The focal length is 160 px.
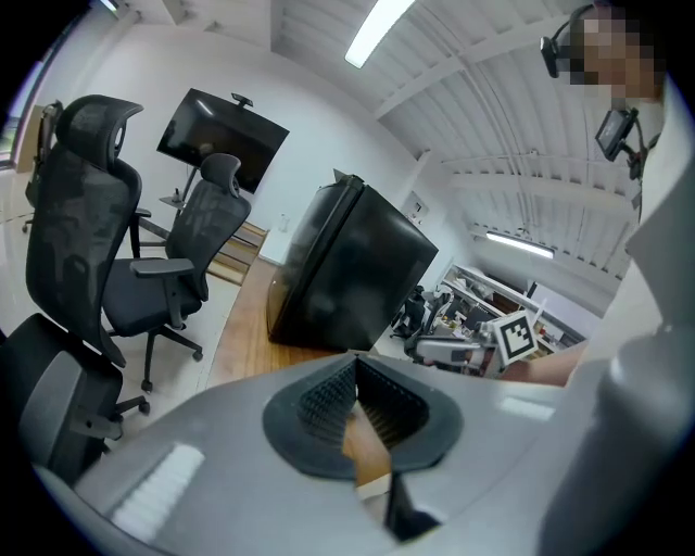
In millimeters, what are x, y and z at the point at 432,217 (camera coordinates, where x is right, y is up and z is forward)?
(1323, 929, 2391)

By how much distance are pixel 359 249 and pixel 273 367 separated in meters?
0.366

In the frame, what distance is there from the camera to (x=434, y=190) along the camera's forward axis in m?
2.204

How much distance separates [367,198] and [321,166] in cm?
180.2

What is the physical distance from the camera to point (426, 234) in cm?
246.6

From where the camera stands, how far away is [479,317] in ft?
6.985

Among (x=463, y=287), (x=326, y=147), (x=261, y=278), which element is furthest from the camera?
(x=463, y=287)

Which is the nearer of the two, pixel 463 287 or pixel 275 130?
pixel 275 130

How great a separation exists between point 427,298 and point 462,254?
8.118ft

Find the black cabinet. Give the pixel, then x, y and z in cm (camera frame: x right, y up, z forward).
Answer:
[348, 270], at (-0.5, 1.2, 41.7)

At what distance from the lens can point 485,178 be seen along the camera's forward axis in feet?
5.508

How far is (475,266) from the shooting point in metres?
3.844

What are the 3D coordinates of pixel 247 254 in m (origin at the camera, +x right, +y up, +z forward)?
(-1.237, 0.253, 1.779)

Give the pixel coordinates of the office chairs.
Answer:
(163, 281)

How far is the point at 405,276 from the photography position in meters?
0.504

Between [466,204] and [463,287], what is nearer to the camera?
[466,204]

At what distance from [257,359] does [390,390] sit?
0.393 metres

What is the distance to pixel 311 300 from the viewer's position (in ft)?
1.357

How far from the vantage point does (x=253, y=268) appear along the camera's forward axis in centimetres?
73.3
